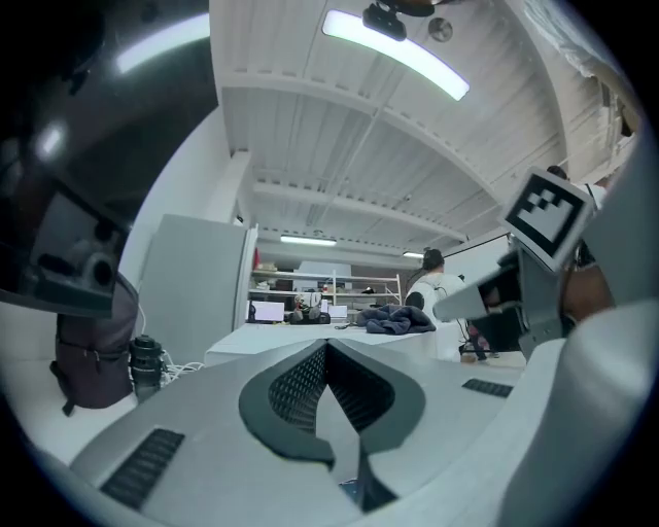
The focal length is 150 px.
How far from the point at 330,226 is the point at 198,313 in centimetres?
321.9

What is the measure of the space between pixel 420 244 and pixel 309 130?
14.166 feet

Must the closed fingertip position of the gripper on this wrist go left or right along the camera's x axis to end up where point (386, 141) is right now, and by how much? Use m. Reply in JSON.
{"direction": "right", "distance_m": 0.719}

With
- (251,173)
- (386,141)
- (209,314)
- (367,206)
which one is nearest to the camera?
(209,314)

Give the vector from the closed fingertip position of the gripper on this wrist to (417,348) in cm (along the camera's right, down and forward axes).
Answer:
(13.7, 9.0, 10.5)

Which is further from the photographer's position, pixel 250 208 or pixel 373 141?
pixel 250 208

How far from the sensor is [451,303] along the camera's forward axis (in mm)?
140

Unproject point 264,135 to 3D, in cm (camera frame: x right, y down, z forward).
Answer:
(-77.2, -149.8, 146.4)

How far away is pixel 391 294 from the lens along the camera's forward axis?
13.146ft

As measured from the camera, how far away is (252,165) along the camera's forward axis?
1.824m

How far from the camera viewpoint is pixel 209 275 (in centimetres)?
64.9

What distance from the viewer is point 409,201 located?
2.752 m

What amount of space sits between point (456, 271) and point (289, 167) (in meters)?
2.815

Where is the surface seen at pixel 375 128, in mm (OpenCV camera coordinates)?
(540, -1565, 1451)

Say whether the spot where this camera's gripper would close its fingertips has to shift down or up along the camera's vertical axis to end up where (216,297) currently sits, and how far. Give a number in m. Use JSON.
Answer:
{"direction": "down", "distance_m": 0.123}

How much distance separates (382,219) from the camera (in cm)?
328.0

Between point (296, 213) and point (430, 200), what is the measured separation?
275.2 centimetres

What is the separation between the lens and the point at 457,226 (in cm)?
360.0

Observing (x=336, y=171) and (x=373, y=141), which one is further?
(x=336, y=171)

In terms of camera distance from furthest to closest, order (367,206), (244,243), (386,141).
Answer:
(367,206) > (386,141) > (244,243)

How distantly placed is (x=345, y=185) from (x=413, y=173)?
1.121m

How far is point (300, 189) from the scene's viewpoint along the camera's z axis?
237.8 cm

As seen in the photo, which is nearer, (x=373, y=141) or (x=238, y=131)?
(x=238, y=131)

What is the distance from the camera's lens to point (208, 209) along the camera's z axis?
125.1cm

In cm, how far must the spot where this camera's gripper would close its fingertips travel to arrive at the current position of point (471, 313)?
12.7

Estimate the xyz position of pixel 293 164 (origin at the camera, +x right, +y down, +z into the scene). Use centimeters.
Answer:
(-49.2, -135.9, 193.5)

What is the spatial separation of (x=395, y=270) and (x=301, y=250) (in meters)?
2.982
